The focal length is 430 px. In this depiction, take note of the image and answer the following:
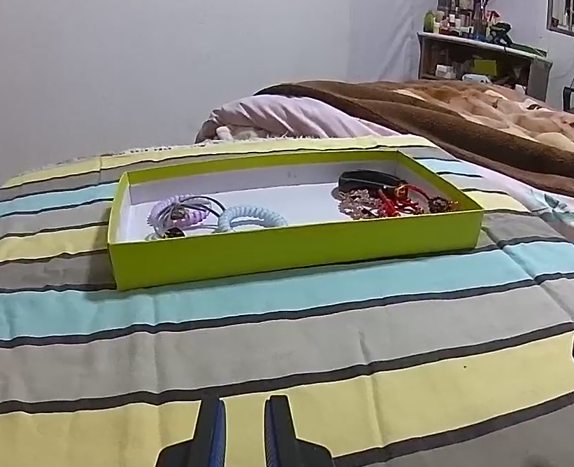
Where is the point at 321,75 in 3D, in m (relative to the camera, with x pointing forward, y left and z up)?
(1.921, -0.172, 0.740)

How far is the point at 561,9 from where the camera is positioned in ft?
6.600

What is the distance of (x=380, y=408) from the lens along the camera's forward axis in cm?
18.9

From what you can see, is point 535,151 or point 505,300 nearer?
point 505,300

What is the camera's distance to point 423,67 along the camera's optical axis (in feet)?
8.046

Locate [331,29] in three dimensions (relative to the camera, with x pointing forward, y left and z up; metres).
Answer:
(1.856, -0.223, 0.964)

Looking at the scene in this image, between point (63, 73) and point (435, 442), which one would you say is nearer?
point (435, 442)

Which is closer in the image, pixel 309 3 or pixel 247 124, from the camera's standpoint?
pixel 247 124

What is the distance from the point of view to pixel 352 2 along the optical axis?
74.52 inches

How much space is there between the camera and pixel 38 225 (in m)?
0.357

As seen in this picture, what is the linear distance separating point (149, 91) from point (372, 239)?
1.298 m

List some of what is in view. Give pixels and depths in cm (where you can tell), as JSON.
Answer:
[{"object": "shallow lime-green box", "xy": [296, 246], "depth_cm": 28.6}, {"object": "light blue coil", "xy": [254, 218]}, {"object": "black band", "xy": [366, 177]}, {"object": "striped bedspread", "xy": [184, 368], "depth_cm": 20.9}]

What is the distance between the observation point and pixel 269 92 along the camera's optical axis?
35.38 inches

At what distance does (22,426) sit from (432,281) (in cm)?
26.8

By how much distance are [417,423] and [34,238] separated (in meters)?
0.334

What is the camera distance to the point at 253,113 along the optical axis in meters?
0.819

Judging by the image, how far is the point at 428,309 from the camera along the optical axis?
10.22 inches

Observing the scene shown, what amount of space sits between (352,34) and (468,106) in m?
1.148
